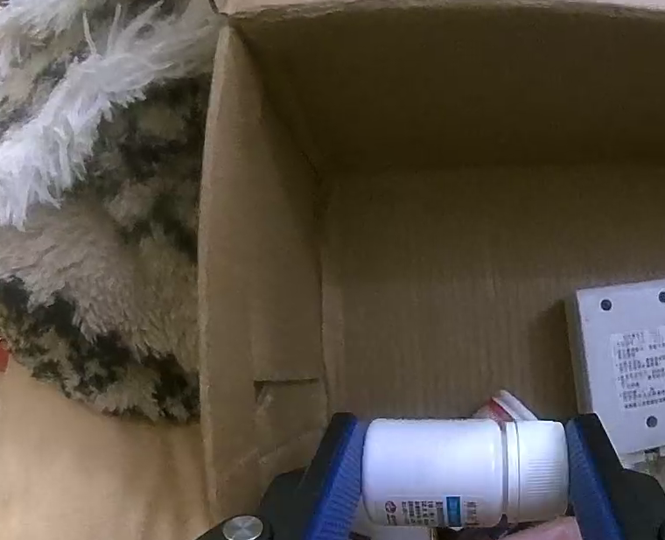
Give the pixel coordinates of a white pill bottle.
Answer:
[462,470]

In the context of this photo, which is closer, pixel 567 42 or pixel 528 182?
pixel 567 42

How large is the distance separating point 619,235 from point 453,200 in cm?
6.7

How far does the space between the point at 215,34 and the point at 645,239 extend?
178 millimetres

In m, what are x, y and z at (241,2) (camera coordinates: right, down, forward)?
(-0.025, -0.063, 0.117)

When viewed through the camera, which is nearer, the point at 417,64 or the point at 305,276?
the point at 417,64

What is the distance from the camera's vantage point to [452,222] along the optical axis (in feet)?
0.662

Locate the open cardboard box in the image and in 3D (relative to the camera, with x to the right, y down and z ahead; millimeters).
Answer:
(261, 232), at (-19, -10, 140)

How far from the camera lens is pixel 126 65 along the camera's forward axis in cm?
17.3

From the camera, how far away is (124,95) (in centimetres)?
17.3

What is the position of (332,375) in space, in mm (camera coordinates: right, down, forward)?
(-1, 40, 201)

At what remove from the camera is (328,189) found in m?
0.212

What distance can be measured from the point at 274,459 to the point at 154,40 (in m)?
0.142

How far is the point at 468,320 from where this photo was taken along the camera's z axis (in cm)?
19.5

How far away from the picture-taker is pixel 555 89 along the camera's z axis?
5.43 inches

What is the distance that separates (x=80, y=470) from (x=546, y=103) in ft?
0.805

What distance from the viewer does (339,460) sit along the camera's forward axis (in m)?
0.100

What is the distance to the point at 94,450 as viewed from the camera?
0.226m
